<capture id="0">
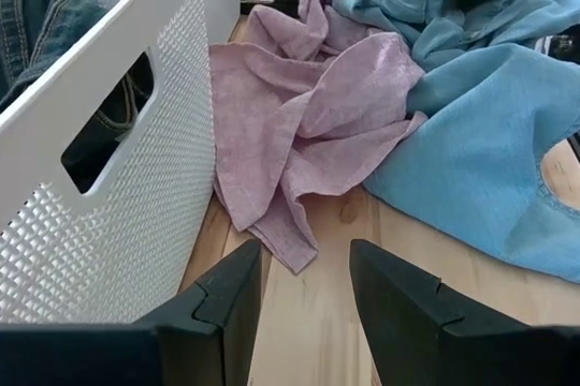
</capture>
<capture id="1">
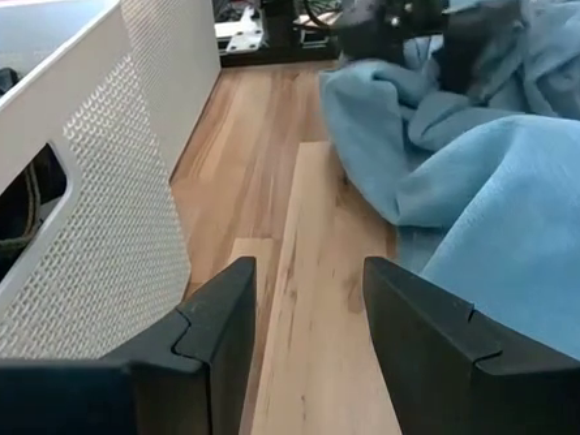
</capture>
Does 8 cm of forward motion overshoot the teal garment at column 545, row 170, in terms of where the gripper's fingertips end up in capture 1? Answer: No.
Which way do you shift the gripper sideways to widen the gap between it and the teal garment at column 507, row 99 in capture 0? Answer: Left.
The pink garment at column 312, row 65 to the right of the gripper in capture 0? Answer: Yes.
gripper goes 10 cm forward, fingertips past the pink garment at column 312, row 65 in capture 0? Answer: No.
